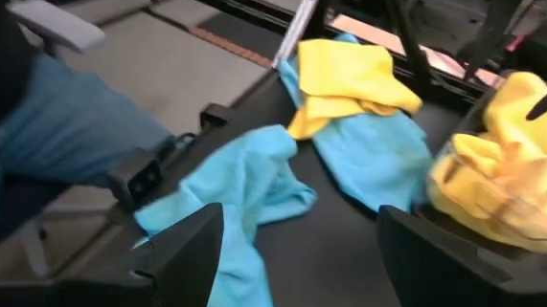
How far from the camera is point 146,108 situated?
5.061ft

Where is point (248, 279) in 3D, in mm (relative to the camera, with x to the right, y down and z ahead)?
(-22, 111, 270)

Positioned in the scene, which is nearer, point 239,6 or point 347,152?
point 347,152

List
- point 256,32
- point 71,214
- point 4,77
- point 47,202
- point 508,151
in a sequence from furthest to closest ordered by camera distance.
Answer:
point 256,32 > point 71,214 > point 47,202 > point 4,77 > point 508,151

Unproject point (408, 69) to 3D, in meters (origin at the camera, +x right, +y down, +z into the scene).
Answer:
(0.239, -0.149, 0.554)

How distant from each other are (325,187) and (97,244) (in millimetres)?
250

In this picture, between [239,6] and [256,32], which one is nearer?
[239,6]

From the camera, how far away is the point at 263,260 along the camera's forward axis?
1.005 feet

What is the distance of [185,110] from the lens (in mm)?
1578

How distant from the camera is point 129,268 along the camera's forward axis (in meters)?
0.061

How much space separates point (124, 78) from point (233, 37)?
77.2 centimetres

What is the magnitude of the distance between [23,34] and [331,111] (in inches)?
24.60

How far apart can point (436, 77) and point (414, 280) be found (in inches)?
20.83

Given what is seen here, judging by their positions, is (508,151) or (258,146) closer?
(258,146)

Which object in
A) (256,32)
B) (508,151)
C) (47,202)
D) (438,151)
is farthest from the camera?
(256,32)

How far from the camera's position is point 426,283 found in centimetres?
7.8

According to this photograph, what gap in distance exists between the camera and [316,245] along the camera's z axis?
326 mm

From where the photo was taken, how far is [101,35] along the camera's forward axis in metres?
0.772

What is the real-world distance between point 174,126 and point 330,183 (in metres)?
1.244

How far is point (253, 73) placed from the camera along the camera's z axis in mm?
1865

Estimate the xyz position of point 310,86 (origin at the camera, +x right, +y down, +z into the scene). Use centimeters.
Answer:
(5.3, -9.6, 45.0)

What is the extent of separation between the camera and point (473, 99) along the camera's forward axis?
51.4 centimetres

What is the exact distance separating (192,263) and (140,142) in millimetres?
675
